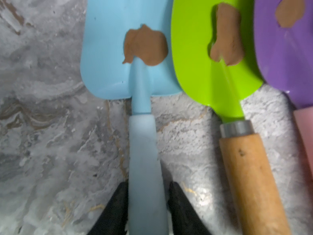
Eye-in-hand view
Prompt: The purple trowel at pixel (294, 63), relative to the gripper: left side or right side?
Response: Looks like right.

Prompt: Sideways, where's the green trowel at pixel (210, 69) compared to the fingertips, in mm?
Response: Around 40 millimetres right.

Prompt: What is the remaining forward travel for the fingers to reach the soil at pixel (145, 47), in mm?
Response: The soil at pixel (145, 47): 40 millimetres.

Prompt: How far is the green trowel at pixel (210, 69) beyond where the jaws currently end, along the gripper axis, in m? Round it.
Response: Roughly 0.03 metres.

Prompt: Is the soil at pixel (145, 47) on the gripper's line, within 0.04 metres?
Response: no

